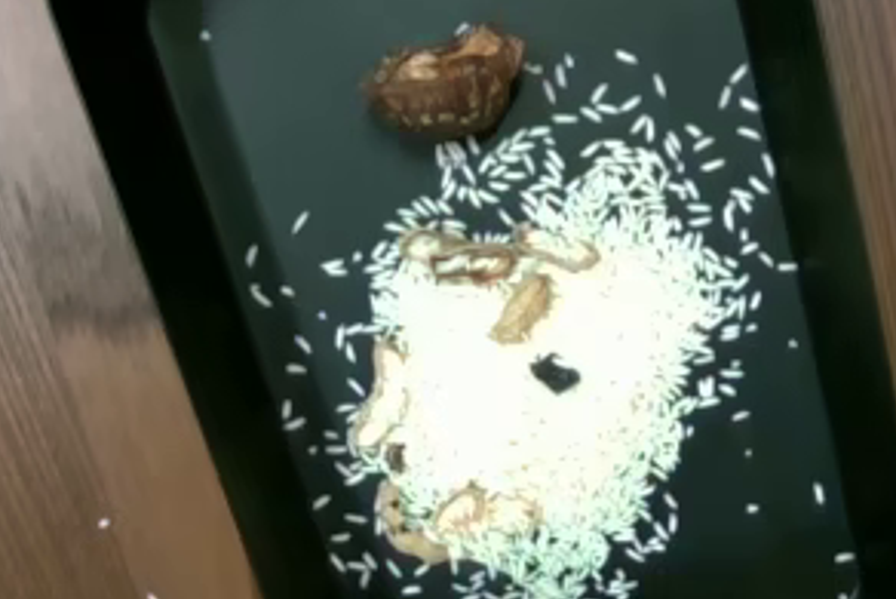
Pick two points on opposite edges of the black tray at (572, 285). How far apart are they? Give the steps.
True span ≈ 19.6 cm
Opposite edges: (182, 368), (857, 226)
Apparent span = √((857 - 182)² + (368 - 226)²) = 690 px
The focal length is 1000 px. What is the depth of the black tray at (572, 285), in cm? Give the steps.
Depth = focal length × true span / apparent span = 1000 × 19.6 / 690 = 28.4 cm
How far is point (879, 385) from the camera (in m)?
0.29
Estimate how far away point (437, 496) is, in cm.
31.7
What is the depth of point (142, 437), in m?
0.32
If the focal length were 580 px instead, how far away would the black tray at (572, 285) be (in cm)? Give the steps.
Depth = focal length × true span / apparent span = 580 × 19.6 / 690 = 16.5 cm
